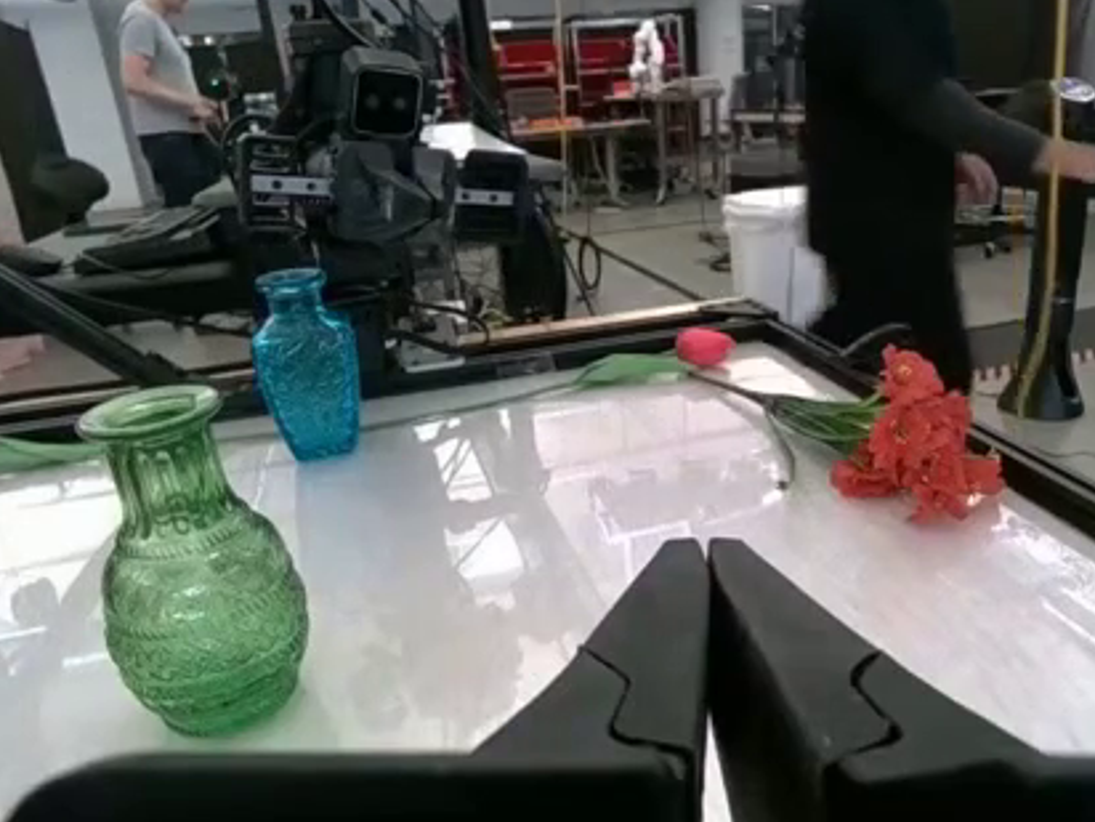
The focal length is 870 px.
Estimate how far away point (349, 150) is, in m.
0.53
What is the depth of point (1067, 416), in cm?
286.1
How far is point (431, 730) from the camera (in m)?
0.34
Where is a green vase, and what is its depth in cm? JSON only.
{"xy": [203, 591], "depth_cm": 31.8}
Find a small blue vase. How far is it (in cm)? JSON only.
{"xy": [304, 339], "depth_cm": 57.3}
